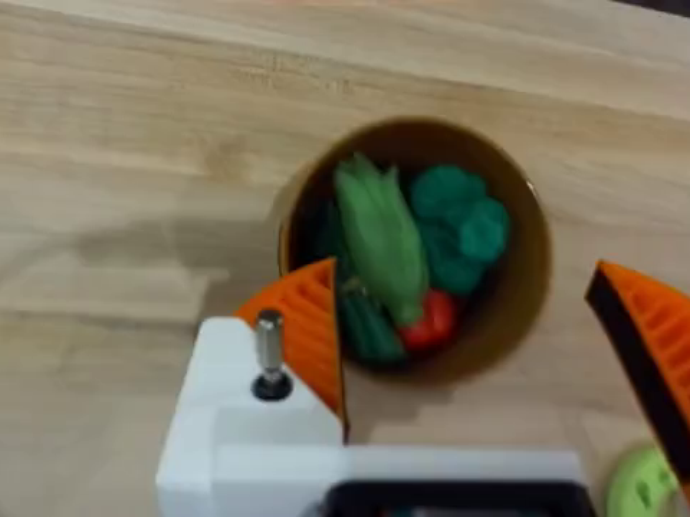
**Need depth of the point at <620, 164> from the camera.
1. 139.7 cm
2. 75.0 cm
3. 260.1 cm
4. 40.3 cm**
4. 40.3 cm

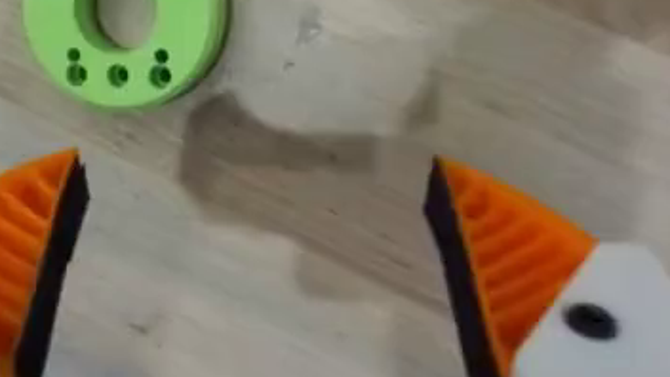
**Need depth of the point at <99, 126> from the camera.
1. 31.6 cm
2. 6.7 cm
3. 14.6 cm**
1. 31.6 cm

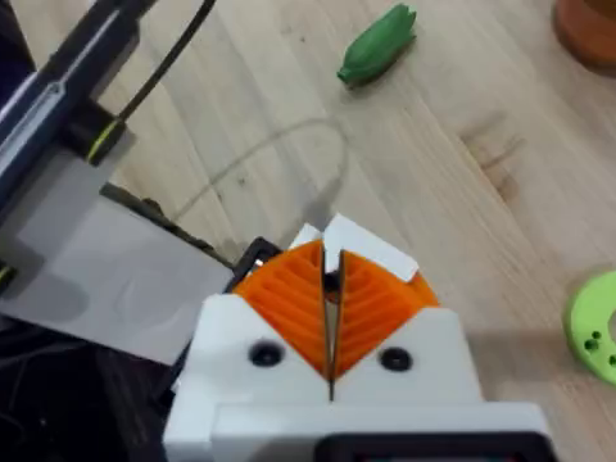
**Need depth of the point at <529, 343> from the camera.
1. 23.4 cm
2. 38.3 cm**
2. 38.3 cm

